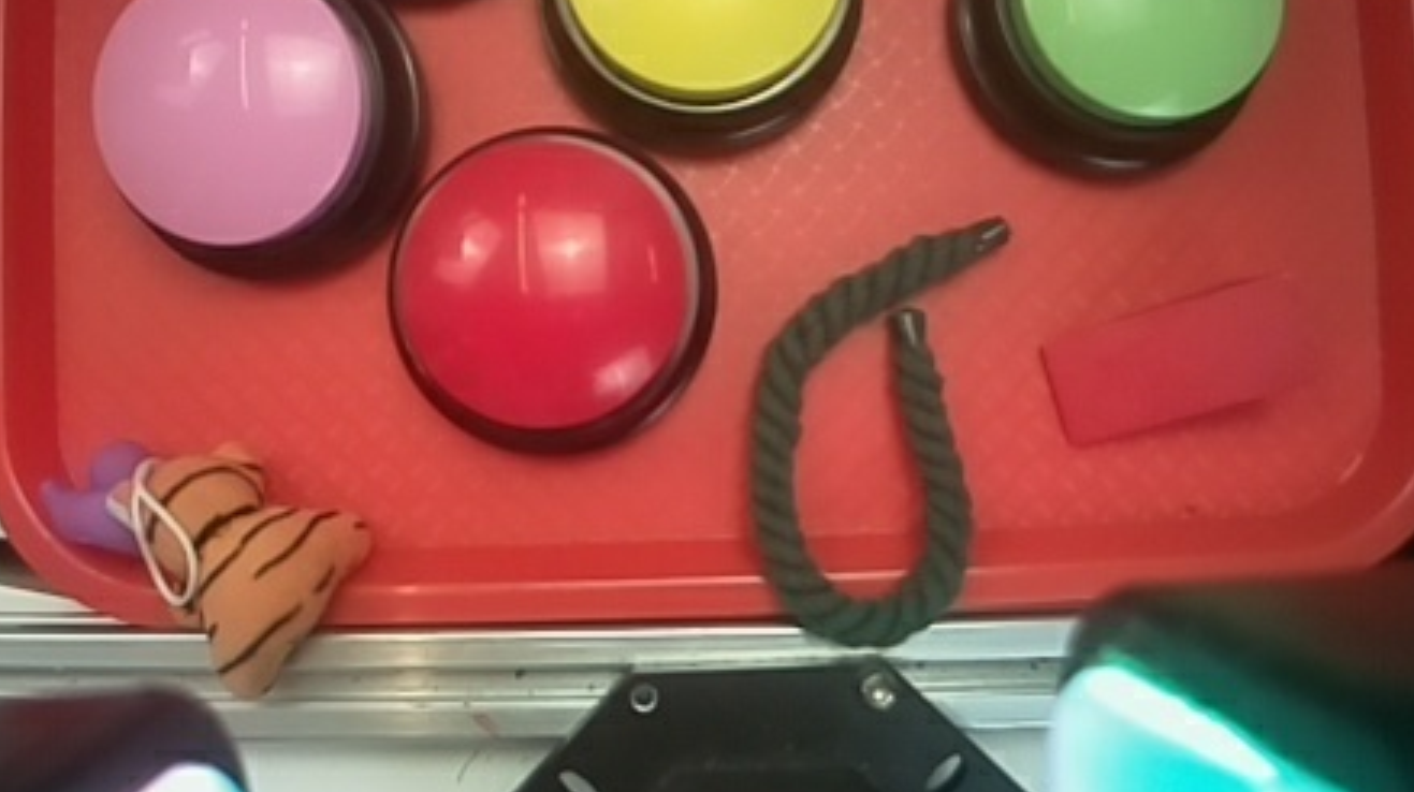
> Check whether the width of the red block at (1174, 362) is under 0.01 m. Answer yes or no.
no
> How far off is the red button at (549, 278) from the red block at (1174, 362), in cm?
16.9 cm
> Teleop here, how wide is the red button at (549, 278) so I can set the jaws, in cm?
8.1 cm
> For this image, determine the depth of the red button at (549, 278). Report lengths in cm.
26.2 cm
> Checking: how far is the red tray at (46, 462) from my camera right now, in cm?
29.1 cm
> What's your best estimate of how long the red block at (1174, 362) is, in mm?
70 mm
